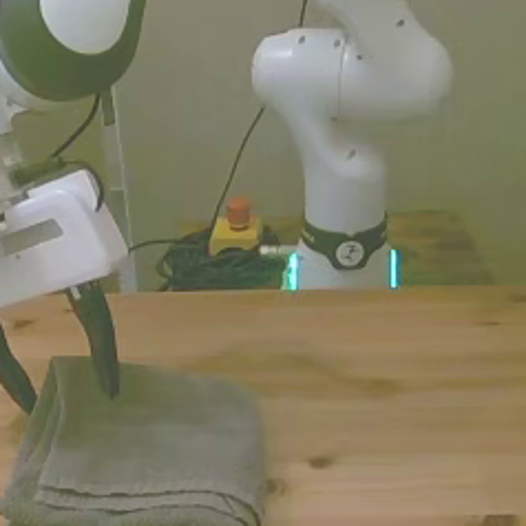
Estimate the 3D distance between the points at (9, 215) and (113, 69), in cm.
13.9
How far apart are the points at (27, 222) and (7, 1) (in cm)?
15.8
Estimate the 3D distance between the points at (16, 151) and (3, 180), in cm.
3.1
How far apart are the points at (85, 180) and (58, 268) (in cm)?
7.2
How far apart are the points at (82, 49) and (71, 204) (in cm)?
11.1
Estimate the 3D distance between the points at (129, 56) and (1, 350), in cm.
27.0
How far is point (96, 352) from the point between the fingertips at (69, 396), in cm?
6.5
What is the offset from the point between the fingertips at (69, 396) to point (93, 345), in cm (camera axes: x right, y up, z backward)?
2.7, 4.3, 4.6
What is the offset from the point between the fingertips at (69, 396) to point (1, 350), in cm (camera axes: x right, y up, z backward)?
-5.7, 4.0, 0.5
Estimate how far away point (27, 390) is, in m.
0.76
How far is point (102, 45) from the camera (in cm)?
60.0
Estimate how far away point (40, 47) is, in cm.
59.0
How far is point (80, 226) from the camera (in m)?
0.65
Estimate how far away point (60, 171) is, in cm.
65.6
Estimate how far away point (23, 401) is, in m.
0.76
